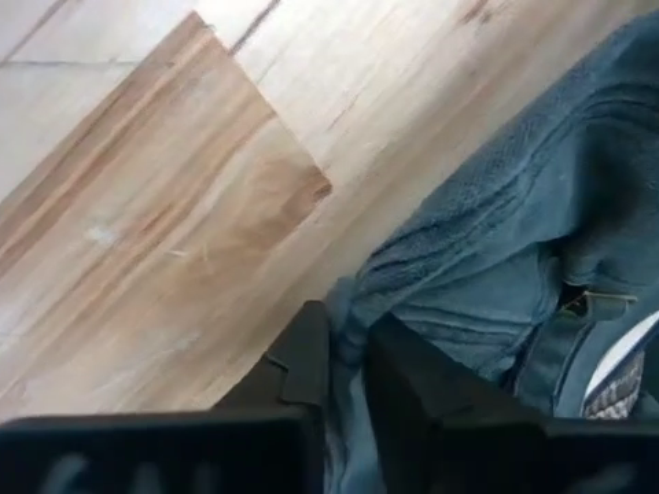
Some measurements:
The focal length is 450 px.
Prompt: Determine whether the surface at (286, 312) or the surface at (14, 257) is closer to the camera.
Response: The surface at (14, 257)

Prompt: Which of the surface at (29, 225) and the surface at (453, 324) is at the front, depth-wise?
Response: The surface at (29, 225)

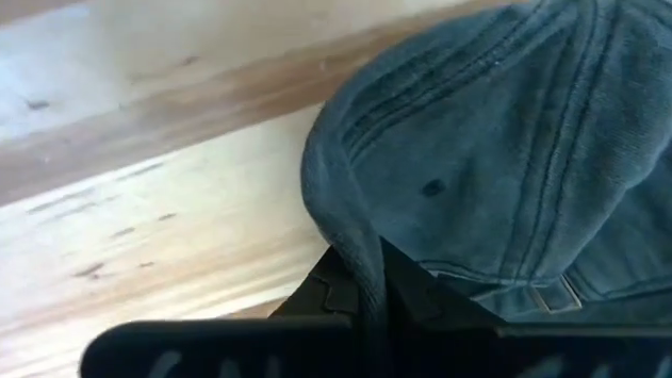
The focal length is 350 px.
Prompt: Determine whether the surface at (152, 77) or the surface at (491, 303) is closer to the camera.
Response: The surface at (152, 77)

